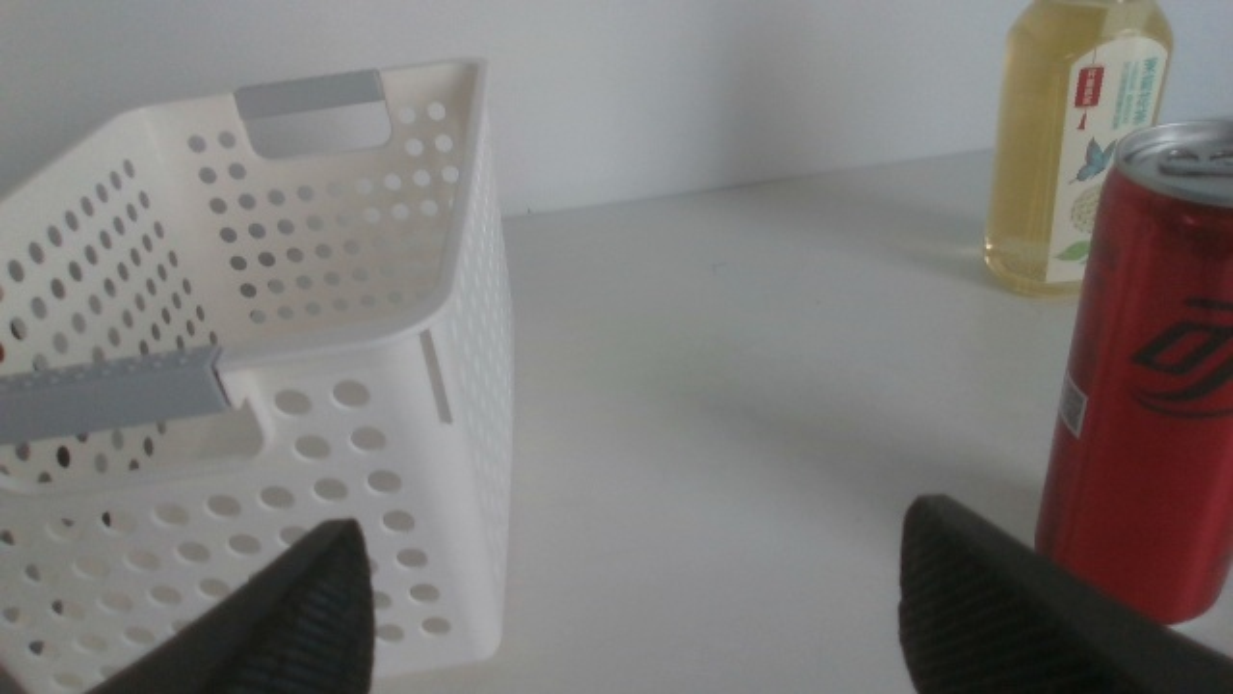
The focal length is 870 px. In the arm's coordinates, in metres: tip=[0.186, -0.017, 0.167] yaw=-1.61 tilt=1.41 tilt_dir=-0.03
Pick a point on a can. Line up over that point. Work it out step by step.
Can: at (1153, 367)
Going straight down, the gripper lands: below the picture
Gap right in the picture ~ 0.136 m
Gap up in the picture ~ 0.110 m
Picture right, in the arm's axes = (cos(yaw), sin(yaw)) = (cos(-1.61), sin(-1.61)) = (-0.039, -0.999)
Picture up, in the arm's axes = (-sin(yaw), cos(yaw)) = (0.999, -0.039)
Move = gap right * picture right + gap up * picture up = 0.136 * (-0.039, -0.999) + 0.110 * (0.999, -0.039) = (0.105, -0.140) m
Target = tip + move = (0.186, -0.017) + (0.105, -0.140) = (0.291, -0.157) m
Length of the move = sqrt(0.105**2 + (-0.140)**2) = 0.175 m
Lined up already (within 0.02 m)? 0.175 >= 0.02, so no
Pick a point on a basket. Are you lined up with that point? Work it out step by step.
Basket: at (289, 386)
Going straight down, the gripper lands: below the picture
Gap right in the picture ~ -0.091 m
Gap up in the picture ~ 0.106 m
Picture right, in the arm's axes = (cos(yaw), sin(yaw)) = (cos(-1.61), sin(-1.61)) = (-0.039, -0.999)
Picture up, in the arm's axes = (-sin(yaw), cos(yaw)) = (0.999, -0.039)
Move = gap right * picture right + gap up * picture up = -0.091 * (-0.039, -0.999) + 0.106 * (0.999, -0.039) = (0.109, 0.087) m
Target = tip + move = (0.186, -0.017) + (0.109, 0.087) = (0.295, 0.070) m
Length of the move = sqrt(0.109**2 + 0.087**2) = 0.139 m
Lined up (within 0.02 m)? 0.139 >= 0.02, so no
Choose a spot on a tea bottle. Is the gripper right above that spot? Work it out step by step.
Tea bottle: at (1075, 143)
Going straight down, the gripper lands: below the picture
Gap right in the picture ~ 0.208 m
Gap up in the picture ~ 0.313 m
Picture right, in the arm's axes = (cos(yaw), sin(yaw)) = (cos(-1.61), sin(-1.61)) = (-0.039, -0.999)
Picture up, in the arm's axes = (-sin(yaw), cos(yaw)) = (0.999, -0.039)
Move = gap right * picture right + gap up * picture up = 0.208 * (-0.039, -0.999) + 0.313 * (0.999, -0.039) = (0.305, -0.220) m
Target = tip + move = (0.186, -0.017) + (0.305, -0.220) = (0.491, -0.237) m
Length of the move = sqrt(0.305**2 + (-0.220)**2) = 0.376 m
Lined up (within 0.02 m)? 0.376 >= 0.02, so no
